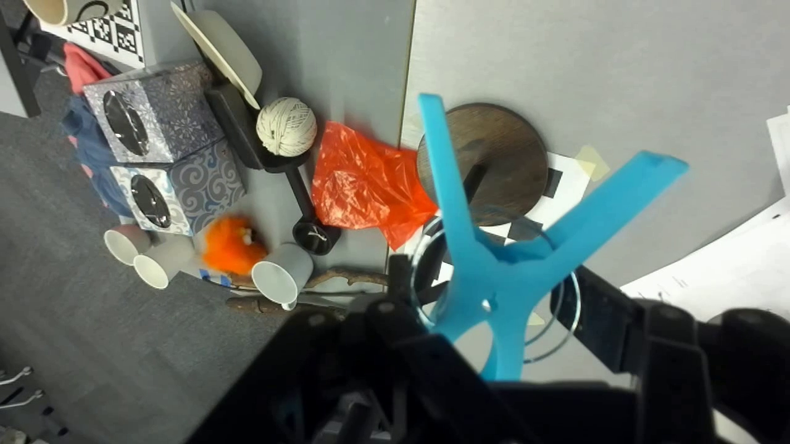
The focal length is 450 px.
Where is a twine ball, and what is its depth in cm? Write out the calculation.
Position in the image: (286, 127)
Edges: (272, 102), (302, 152)
Apparent size = sqrt((302 - 272)**2 + (152 - 102)**2) = 58 px
Real size ~ 7.6 cm
Distance from the camera = focal length * real size / apparent size = 450 * 7.6 / 58 = 59.0 cm
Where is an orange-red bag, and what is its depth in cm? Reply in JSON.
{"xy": [368, 193], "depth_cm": 66.0}
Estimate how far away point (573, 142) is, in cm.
54.3
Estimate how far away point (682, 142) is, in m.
0.50
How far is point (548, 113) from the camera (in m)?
0.54
